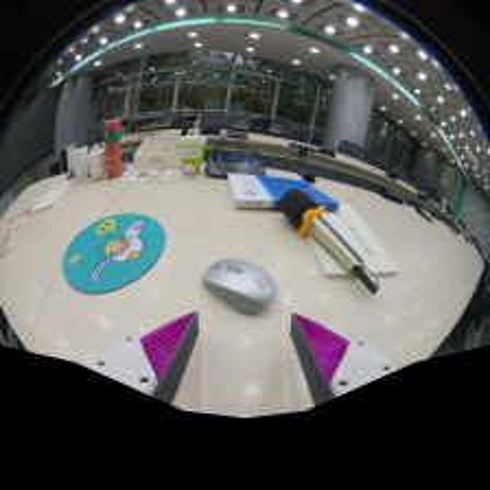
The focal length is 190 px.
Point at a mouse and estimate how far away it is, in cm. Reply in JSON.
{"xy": [243, 287], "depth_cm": 22.4}
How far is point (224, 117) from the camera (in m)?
2.292
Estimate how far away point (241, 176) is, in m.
0.582
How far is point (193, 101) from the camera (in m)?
3.855
